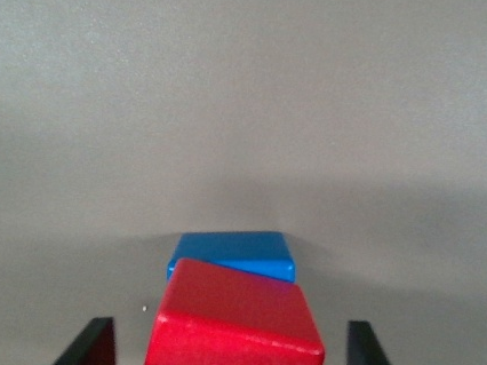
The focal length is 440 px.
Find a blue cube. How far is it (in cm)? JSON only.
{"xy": [260, 253], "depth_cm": 18.3}
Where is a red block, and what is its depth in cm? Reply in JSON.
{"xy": [237, 352], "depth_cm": 12.4}
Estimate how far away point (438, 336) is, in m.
0.229
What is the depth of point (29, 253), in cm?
21.5
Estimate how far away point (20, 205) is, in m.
0.212
